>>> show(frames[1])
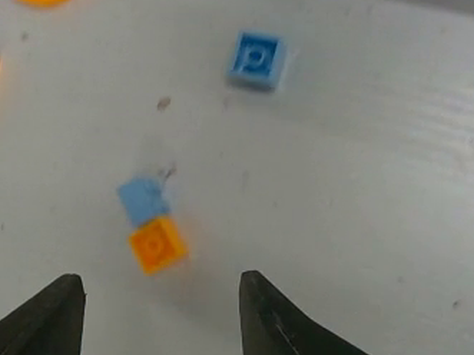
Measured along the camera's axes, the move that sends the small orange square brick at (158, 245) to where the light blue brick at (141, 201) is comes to 0.2in left, 0.6in up and 0.1in back.
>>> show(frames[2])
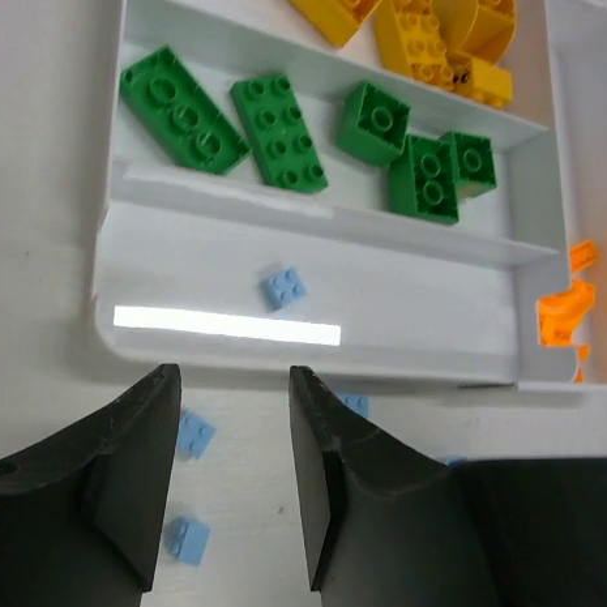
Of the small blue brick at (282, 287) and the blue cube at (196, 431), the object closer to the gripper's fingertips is the blue cube.
